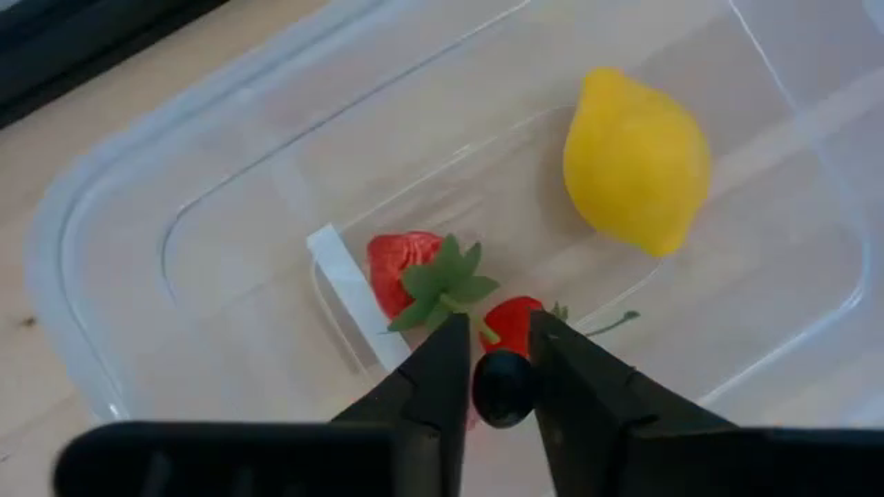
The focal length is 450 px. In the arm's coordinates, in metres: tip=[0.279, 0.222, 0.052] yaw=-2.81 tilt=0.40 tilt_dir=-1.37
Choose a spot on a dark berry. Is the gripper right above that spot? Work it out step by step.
Dark berry: at (503, 390)
Going straight down, the gripper lands at: (465, 311)
Offset right in the picture ≈ 0.000 m
Offset up in the picture ≈ -0.009 m
Picture right, in the arm's axes = (cos(yaw), sin(yaw)) = (cos(-2.81), sin(-2.81)) = (-0.946, -0.326)
Picture up, in the arm's axes = (-sin(yaw), cos(yaw)) = (0.326, -0.946)
Move = offset right × picture right + offset up × picture up = 0.000 × (-0.946, -0.326) + (-0.009) × (0.326, -0.946) = (-0.003, 0.009) m
Goal = tip + move = (0.279, 0.222) + (-0.003, 0.009) = (0.276, 0.231) m
Length of the move = √((-0.003)² + 0.009²) = 0.009 m
Lined up (within 0.02 m)? 0.009 < 0.02, so yes
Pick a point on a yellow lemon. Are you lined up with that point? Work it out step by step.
Yellow lemon: at (636, 158)
Going straight down, the gripper lands at: (465, 311)
Offset right in the picture ≈ 0.051 m
Offset up in the picture ≈ 0.051 m
Picture right, in the arm's axes = (cos(yaw), sin(yaw)) = (cos(-2.81), sin(-2.81)) = (-0.946, -0.326)
Picture up, in the arm's axes = (-sin(yaw), cos(yaw)) = (0.326, -0.946)
Move = offset right × picture right + offset up × picture up = 0.051 × (-0.946, -0.326) + 0.051 × (0.326, -0.946) = (-0.032, -0.065) m
Goal = tip + move = (0.279, 0.222) + (-0.032, -0.065) = (0.247, 0.157) m
Length of the move = √((-0.032)² + (-0.065)²) = 0.072 m
Lined up (within 0.02 m)? 0.072 ≥ 0.02, so no
